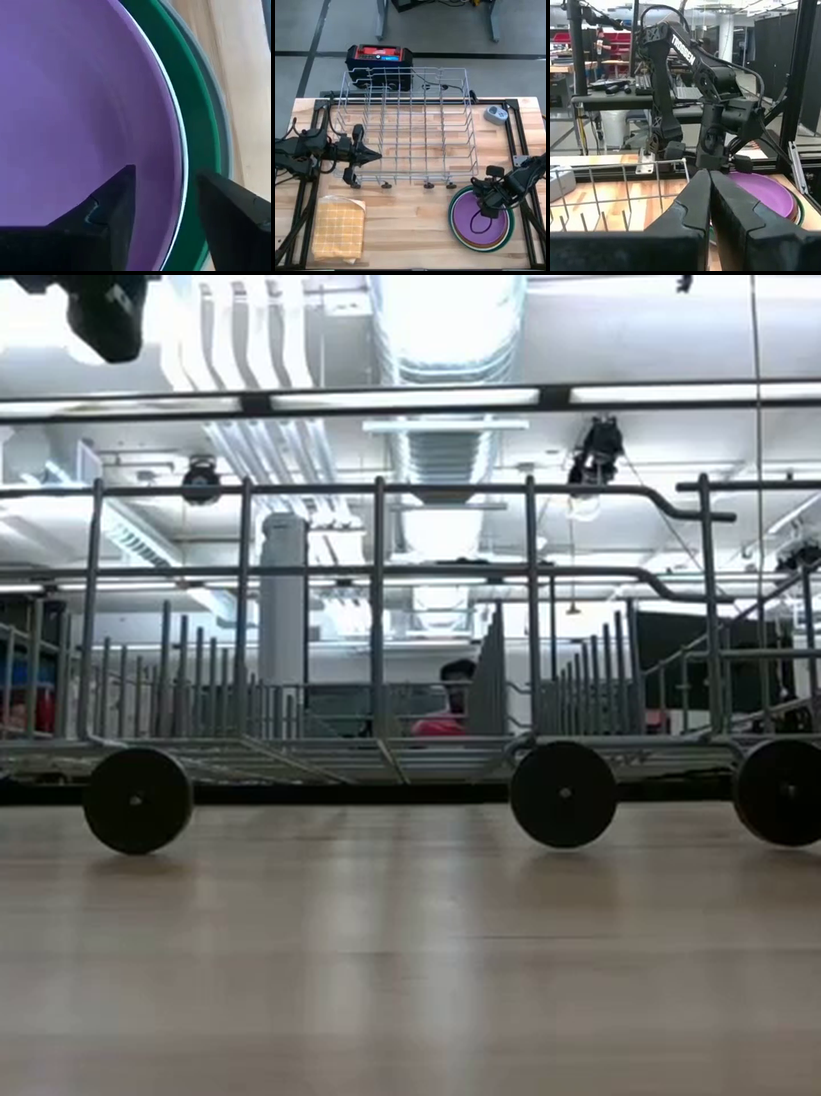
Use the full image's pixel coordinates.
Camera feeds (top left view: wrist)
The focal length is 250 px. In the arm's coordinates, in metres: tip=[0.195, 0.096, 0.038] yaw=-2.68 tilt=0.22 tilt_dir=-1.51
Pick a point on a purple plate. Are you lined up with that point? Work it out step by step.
Purple plate: at (24, 98)
Spot straight below the gripper: (173, 174)
Error right in the image ≈ -0.075 m
Error up in the image ≈ 0.034 m
Image right, in the arm's axes = (cos(yaw), sin(yaw)) = (cos(-2.68), sin(-2.68)) = (-0.895, -0.445)
Image up, in the arm's axes = (-sin(yaw), cos(yaw)) = (0.445, -0.895)
Move = error right × image right + error up × image up = -0.075 × (-0.895, -0.445) + 0.034 × (0.445, -0.895) = (0.082, 0.003) m
Goal = tip + move = (0.195, 0.096) + (0.082, 0.003) = (0.277, 0.099) m
Distance to move = √(0.082² + 0.003²) = 0.082 m
Lined up (within 0.02 m)? 0.082 ≥ 0.02, so no
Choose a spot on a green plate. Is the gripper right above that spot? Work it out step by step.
Green plate: at (200, 113)
Spot straight below the gripper: (173, 174)
Error right in the image ≈ 0.013 m
Error up in the image ≈ 0.027 m
Image right, in the arm's axes = (cos(yaw), sin(yaw)) = (cos(-2.68), sin(-2.68)) = (-0.895, -0.445)
Image up, in the arm's axes = (-sin(yaw), cos(yaw)) = (0.445, -0.895)
Move = error right × image right + error up × image up = 0.013 × (-0.895, -0.445) + 0.027 × (0.445, -0.895) = (0.000, -0.030) m
Goal = tip + move = (0.195, 0.096) + (0.000, -0.030) = (0.195, 0.066) m
Distance to move = √(0.000² + (-0.030)²) = 0.030 m
Lined up (within 0.02 m)? 0.030 ≥ 0.02, so no
